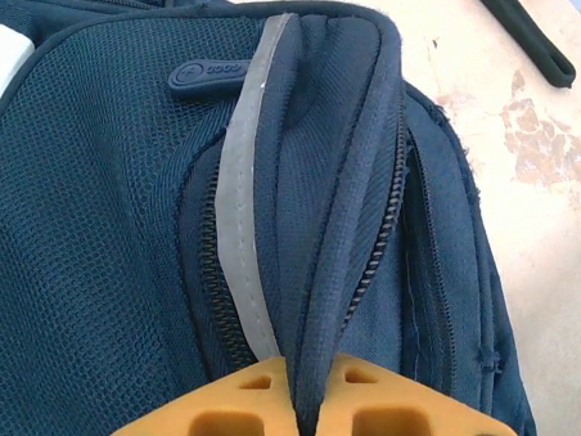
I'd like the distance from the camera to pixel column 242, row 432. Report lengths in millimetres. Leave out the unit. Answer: 75
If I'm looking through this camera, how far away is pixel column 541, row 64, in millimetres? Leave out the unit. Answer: 448
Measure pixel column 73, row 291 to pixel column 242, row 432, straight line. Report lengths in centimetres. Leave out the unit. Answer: 8.3
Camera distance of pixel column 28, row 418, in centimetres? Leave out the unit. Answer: 13.5
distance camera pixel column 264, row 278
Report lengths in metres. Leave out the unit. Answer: 0.098
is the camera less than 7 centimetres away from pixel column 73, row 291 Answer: No
